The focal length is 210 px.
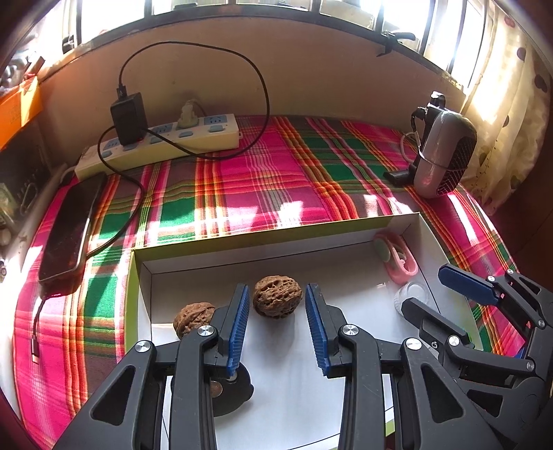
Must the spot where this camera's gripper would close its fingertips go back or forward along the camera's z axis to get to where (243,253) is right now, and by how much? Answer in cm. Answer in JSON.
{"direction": "forward", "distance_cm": 2.0}

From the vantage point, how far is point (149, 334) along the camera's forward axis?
0.114 meters

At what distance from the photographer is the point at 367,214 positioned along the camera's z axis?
8.25 inches

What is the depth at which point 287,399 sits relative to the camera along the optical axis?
4.13 inches

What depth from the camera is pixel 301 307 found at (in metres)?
0.144

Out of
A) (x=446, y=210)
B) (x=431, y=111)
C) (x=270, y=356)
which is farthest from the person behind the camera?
(x=446, y=210)

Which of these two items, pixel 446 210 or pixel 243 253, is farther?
pixel 446 210

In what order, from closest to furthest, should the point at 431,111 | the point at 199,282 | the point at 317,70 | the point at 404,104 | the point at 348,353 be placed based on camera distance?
the point at 348,353
the point at 199,282
the point at 431,111
the point at 317,70
the point at 404,104

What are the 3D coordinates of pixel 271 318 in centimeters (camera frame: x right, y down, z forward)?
(-0.3, 5.4, 13.2)

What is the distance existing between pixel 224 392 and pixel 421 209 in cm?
28.8

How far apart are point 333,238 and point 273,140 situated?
195mm

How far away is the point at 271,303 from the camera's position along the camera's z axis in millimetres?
120

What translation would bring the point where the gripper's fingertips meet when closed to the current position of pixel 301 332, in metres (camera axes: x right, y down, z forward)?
(0.017, 0.031, 0.003)

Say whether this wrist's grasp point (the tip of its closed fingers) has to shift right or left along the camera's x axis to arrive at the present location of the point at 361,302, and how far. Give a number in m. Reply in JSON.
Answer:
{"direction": "right", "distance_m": 0.066}

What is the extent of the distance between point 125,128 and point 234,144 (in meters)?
0.158

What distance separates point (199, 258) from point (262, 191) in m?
0.104

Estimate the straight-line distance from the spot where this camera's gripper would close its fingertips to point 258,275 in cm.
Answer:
2.8

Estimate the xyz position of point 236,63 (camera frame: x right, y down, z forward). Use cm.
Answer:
(-6.6, -28.1, 26.0)

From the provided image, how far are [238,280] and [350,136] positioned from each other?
32.3cm

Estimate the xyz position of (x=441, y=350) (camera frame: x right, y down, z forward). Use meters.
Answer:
(0.094, 0.066, 0.081)

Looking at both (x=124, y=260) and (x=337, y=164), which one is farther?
(x=337, y=164)

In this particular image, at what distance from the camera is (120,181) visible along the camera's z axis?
0.710 ft

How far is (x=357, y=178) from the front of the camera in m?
0.255

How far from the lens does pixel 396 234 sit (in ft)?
0.565

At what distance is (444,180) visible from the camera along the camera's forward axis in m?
0.208

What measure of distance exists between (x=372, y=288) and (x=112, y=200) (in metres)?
0.286
